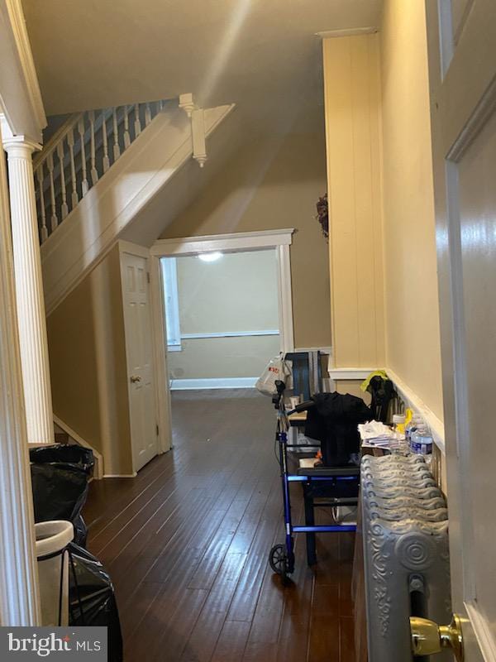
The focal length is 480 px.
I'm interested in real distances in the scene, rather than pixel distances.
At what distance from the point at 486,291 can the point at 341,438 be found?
2.00 meters

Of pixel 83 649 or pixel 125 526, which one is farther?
pixel 125 526

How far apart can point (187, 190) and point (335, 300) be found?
224 cm

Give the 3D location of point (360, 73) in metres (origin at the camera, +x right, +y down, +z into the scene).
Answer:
(0.71, -1.64, 3.04)

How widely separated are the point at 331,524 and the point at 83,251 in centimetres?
302

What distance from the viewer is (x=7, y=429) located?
4.33ft

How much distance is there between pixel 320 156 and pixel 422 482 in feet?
13.1

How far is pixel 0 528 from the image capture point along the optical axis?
1335mm

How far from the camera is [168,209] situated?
15.4 ft

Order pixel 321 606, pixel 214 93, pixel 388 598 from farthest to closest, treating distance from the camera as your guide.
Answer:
pixel 214 93 → pixel 321 606 → pixel 388 598

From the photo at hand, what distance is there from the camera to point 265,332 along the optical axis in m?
9.49

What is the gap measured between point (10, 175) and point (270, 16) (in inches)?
70.6

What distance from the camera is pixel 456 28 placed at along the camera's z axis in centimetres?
69

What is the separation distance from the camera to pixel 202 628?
2.21m

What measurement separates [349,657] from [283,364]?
8.39 feet

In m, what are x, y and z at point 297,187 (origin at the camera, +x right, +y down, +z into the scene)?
(0.50, -1.47, 4.88)

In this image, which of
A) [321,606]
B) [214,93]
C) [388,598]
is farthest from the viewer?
[214,93]

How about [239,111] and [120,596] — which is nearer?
[120,596]

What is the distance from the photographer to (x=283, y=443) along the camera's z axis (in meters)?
2.74

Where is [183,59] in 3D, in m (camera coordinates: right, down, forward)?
(-0.43, -1.80, 3.16)

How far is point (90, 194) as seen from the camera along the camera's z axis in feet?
13.5

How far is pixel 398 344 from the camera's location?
8.30 feet

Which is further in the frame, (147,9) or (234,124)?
(234,124)
